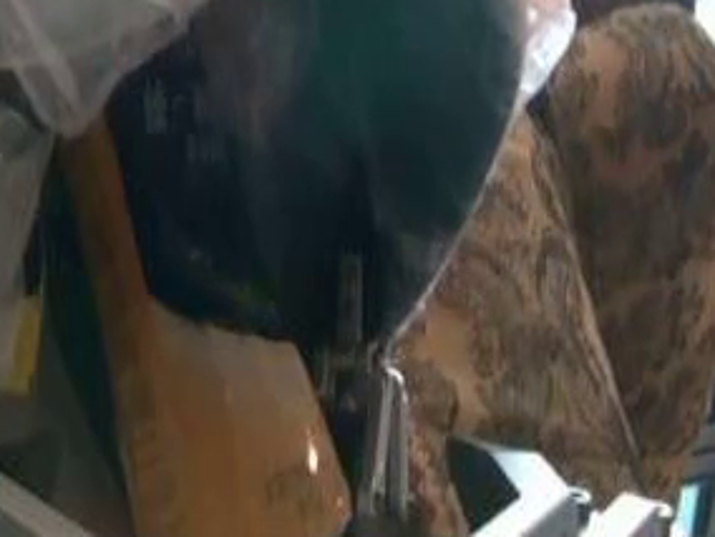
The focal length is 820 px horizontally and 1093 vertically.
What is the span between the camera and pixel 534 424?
64.2 centimetres

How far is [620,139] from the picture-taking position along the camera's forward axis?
100.5 cm

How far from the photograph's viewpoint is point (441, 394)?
64.4cm

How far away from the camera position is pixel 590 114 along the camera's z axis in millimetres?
991

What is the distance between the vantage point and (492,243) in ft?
2.401

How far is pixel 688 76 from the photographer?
39.94 inches

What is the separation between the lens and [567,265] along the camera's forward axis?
771 mm

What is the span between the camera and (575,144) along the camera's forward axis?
994 mm

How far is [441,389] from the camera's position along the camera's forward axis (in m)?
0.649
